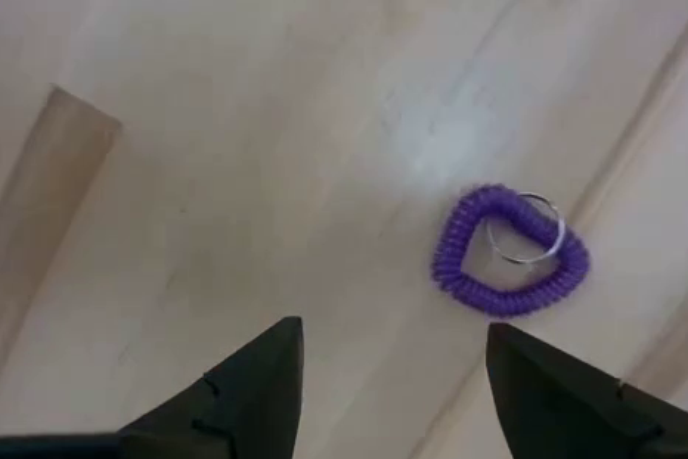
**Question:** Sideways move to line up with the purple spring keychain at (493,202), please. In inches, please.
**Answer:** 1.3 inches to the right

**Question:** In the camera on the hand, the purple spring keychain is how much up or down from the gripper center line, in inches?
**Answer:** 0.8 inches up

